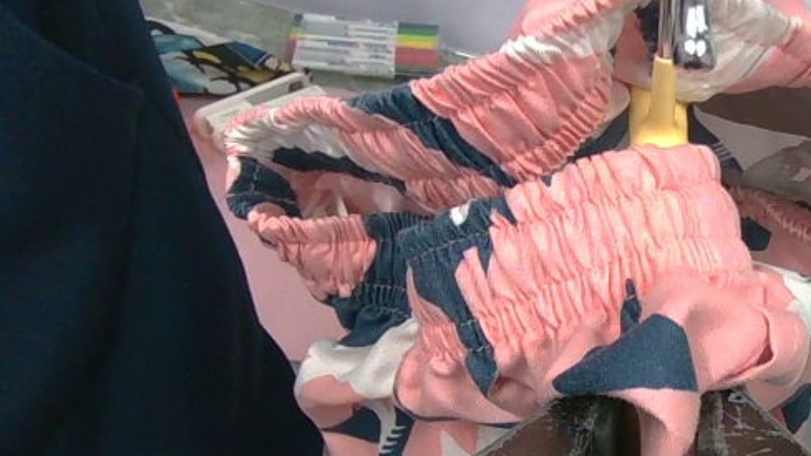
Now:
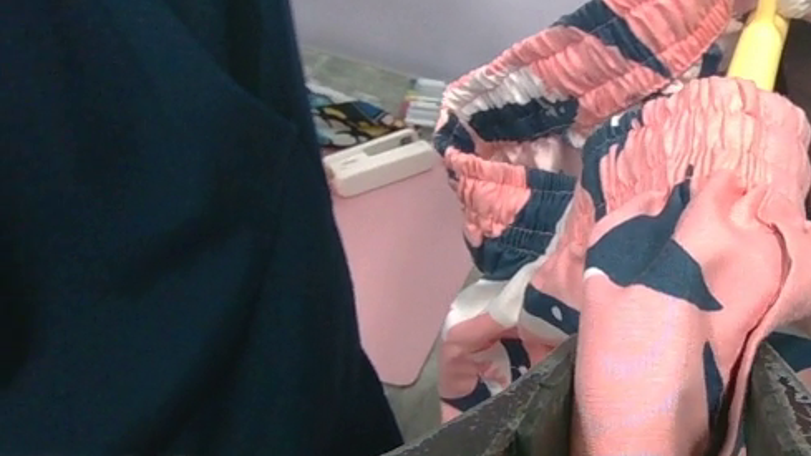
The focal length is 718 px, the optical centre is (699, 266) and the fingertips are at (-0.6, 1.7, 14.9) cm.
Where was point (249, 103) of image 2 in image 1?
[77, 69]
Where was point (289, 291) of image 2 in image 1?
[160, 276]
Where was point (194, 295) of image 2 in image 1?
[35, 293]
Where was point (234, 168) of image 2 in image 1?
[62, 143]
